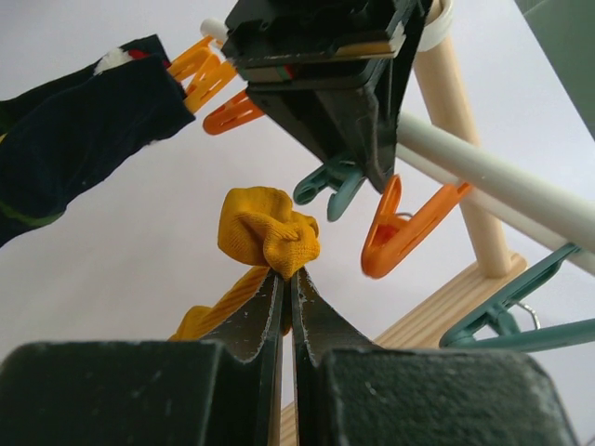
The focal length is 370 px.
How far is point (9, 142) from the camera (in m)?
0.236
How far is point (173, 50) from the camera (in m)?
0.490
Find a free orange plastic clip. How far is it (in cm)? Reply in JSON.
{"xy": [409, 228], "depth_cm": 16.2}
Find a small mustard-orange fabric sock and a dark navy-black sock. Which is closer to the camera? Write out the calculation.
Small mustard-orange fabric sock: pixel (266, 228), depth ≈ 13.2 cm
Dark navy-black sock: pixel (84, 121), depth ≈ 24.6 cm
Comparison: 13.2 < 24.6
Closer to the camera: small mustard-orange fabric sock
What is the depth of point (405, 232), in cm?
16.0
